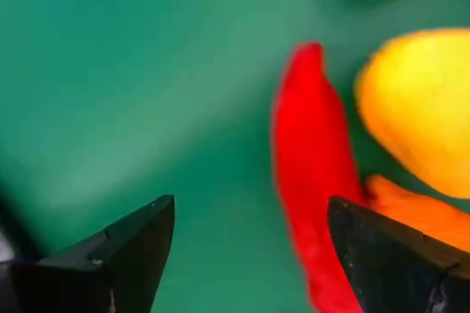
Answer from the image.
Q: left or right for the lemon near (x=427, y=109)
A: right
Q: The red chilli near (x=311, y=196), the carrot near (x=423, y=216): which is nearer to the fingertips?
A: red chilli
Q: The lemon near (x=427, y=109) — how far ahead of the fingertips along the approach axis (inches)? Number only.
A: 0.2
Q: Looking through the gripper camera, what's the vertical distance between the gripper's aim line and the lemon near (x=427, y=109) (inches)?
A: 1.5 up
